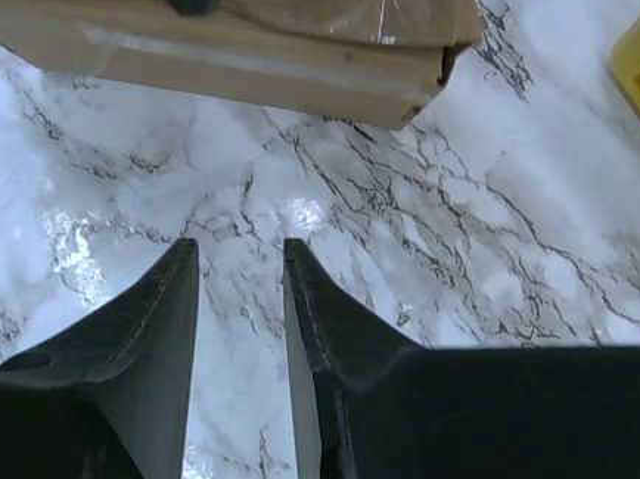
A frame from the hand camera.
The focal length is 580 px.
How much approach distance remains between the fingertips and the box @ (345,15)? No need to be exact. Tell me briefly.

Around 7 cm forward.

Please report the left/right offset of the box @ (345,15) from the gripper. No need to be exact. Tell me briefly.

3 cm to the right or so.

